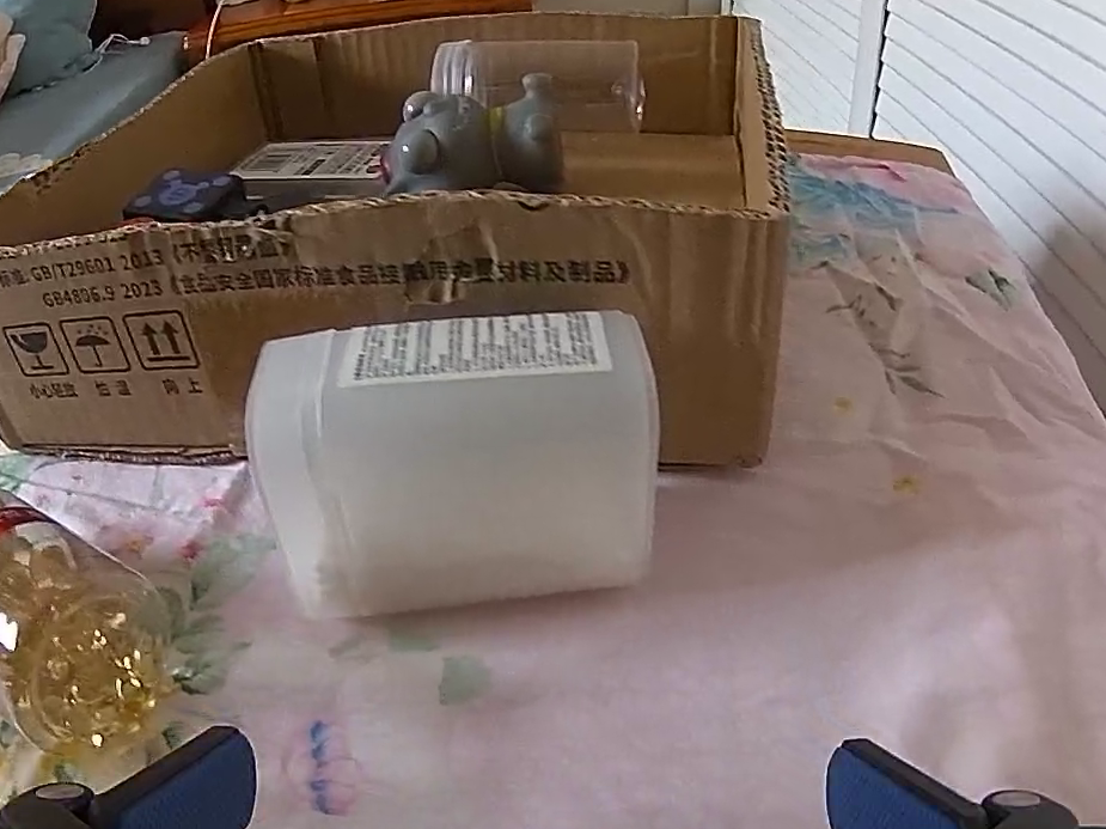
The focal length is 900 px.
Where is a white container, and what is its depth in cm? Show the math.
Pixel: (438, 462)
Endpoints: (259, 482), (658, 440)
Apparent size = √((658 − 259)² + (482 − 440)²) = 401 px
Real size ≈ 8.1 cm
Distance from the camera = focal length × real size ÷ apparent size = 900 × 8.1 ÷ 401 = 18.2 cm
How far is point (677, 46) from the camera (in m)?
0.37
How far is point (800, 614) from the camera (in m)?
0.20
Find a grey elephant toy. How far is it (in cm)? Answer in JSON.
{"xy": [451, 142], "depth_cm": 30.8}
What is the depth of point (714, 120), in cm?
38.8
